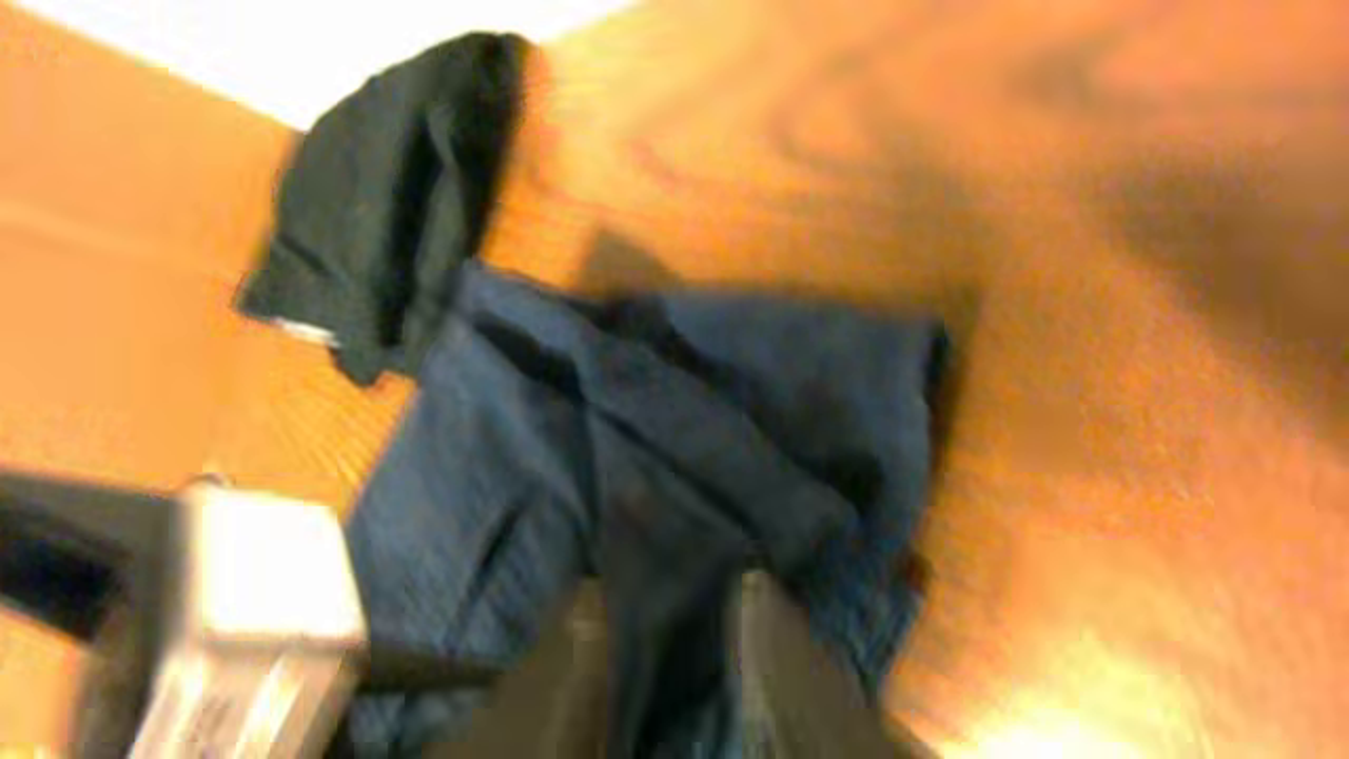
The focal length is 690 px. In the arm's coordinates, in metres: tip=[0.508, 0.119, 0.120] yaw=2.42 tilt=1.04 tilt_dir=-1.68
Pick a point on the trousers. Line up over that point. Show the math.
Trousers: pixel (675, 441)
Where the gripper would land: (1010, 631)
Gap right in the image ≈ -0.087 m
Gap up in the image ≈ 0.061 m
Image right, in the arm's axes = (cos(yaw), sin(yaw)) = (cos(2.42), sin(2.42)) = (-0.751, 0.661)
Image up, in the arm's axes = (-sin(yaw), cos(yaw)) = (-0.661, -0.751)
Move = gap right × image right + gap up × image up = -0.087 × (-0.751, 0.661) + 0.061 × (-0.661, -0.751) = (0.025, -0.103) m
Goal = tip + move = (0.508, 0.119) + (0.025, -0.103) = (0.533, 0.016) m
Length of the move = √(0.025² + (-0.103)²) = 0.106 m
Lined up before the move (within 0.02 m)? 0.106 ≥ 0.02, so no
